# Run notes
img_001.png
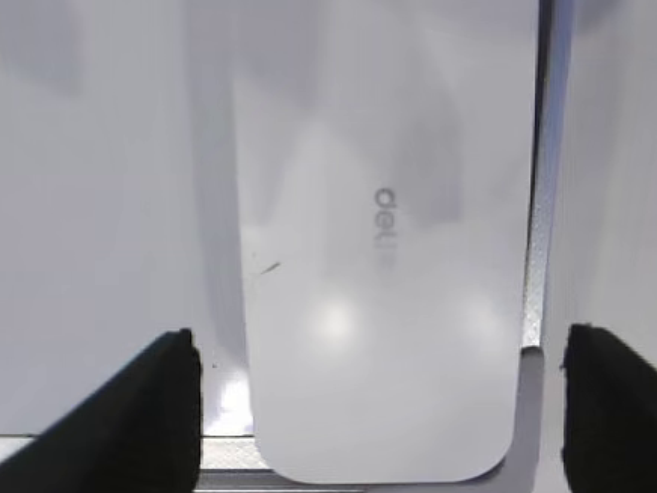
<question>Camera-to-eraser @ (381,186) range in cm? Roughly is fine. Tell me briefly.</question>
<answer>15 centimetres or so.</answer>
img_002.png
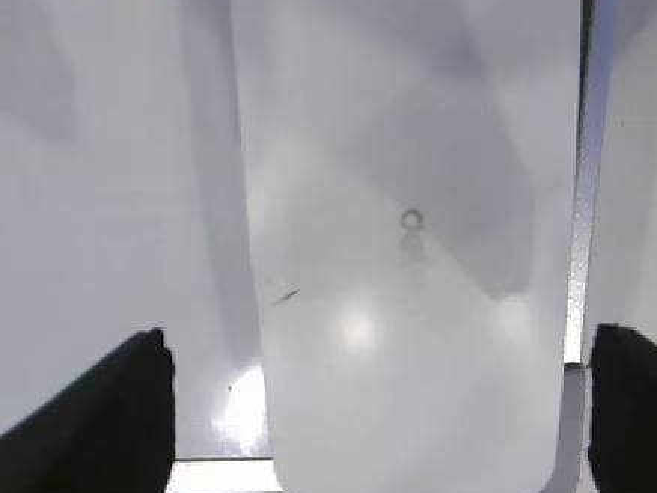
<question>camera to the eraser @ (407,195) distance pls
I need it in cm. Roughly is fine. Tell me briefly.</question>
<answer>14 centimetres, roughly.</answer>
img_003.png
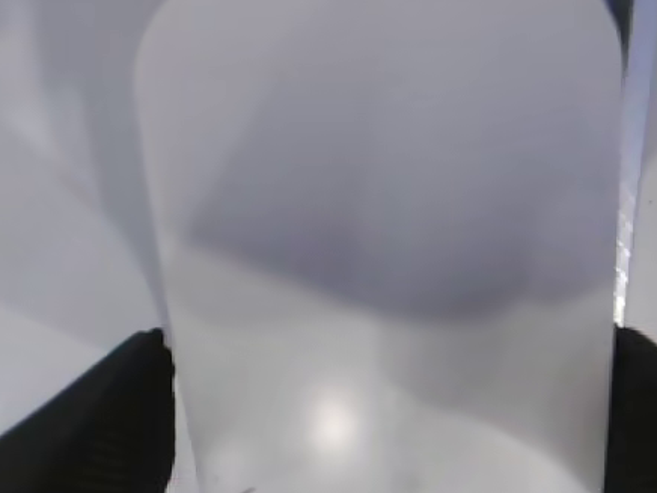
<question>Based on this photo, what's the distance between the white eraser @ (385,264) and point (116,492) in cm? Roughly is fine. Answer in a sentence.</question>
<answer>I get 5 centimetres.</answer>
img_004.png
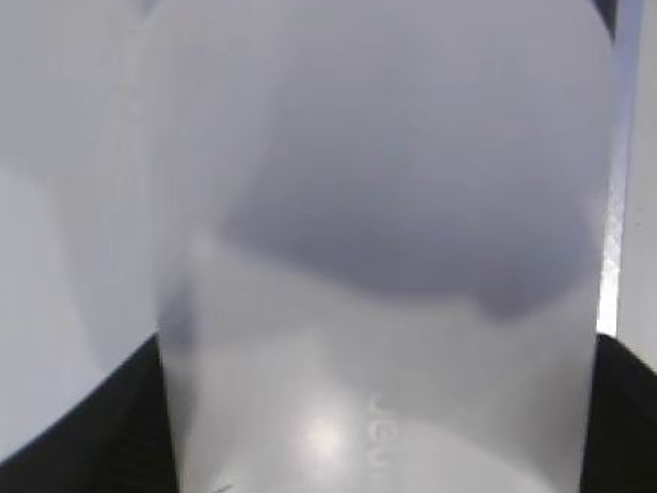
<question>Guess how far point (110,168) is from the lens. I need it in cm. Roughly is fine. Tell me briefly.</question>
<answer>Maybe 16 centimetres.</answer>
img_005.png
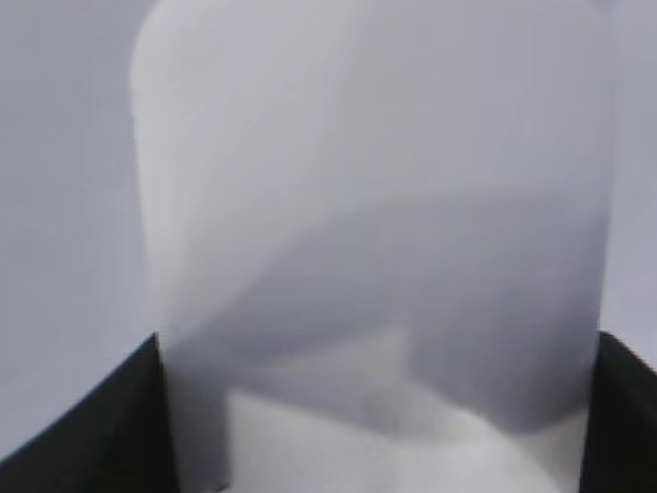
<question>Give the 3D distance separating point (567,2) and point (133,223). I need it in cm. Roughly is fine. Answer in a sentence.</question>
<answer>It comes to 14 centimetres.</answer>
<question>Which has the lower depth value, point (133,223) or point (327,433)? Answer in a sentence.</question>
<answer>Point (327,433) is in front.</answer>
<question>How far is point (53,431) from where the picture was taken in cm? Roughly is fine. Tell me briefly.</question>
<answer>Maybe 9 centimetres.</answer>
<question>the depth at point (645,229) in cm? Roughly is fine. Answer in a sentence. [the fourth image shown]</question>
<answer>It's roughly 17 centimetres from the lens.</answer>
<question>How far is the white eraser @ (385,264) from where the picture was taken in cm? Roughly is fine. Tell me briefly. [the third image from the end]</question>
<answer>Depth: 10 centimetres.</answer>
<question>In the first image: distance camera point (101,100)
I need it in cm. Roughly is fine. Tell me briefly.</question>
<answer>Roughly 18 centimetres.</answer>
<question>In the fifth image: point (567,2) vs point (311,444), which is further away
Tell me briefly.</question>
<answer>Point (567,2), I'd say.</answer>
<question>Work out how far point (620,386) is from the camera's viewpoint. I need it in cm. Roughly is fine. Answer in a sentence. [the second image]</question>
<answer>It's 10 centimetres away.</answer>
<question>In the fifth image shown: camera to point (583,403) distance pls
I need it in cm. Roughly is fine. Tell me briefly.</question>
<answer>Close to 11 centimetres.</answer>
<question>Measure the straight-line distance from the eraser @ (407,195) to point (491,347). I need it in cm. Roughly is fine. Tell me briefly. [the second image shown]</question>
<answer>About 4 centimetres.</answer>
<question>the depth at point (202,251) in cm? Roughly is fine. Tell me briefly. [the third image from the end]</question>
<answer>Around 10 centimetres.</answer>
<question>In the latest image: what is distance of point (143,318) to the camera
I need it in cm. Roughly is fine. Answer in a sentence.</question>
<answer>The camera is 22 centimetres from point (143,318).</answer>
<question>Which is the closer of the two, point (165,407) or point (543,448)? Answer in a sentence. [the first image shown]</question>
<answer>That's point (165,407).</answer>
